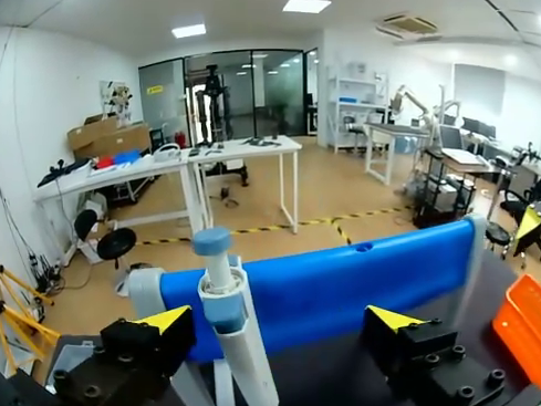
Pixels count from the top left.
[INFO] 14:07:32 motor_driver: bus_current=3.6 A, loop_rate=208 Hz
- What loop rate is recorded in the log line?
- The recorded loop rate is 208 Hz.
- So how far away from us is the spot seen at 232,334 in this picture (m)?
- 0.10 metres
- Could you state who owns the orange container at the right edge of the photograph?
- The photograph does not show who owns the orange container, so I cannot tell.
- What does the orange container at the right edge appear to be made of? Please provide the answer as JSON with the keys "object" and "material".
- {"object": "orange container", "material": "plastic"}
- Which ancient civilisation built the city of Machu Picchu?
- The Inca civilisation
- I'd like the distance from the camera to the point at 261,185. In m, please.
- 2.96 metres
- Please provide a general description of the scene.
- The photograph shows a bright indoor workspace resembling a laboratory, with white walls, a light brown floor and glass partitions at the back. White tables, stools, shelves and various pieces of equipment are arranged around the room, and yellow and black tape marks the floor. In the foreground, a bright blue panel with pale ends stands behind a white and blue object, with black gripper parts bearing yellow tips on either side.
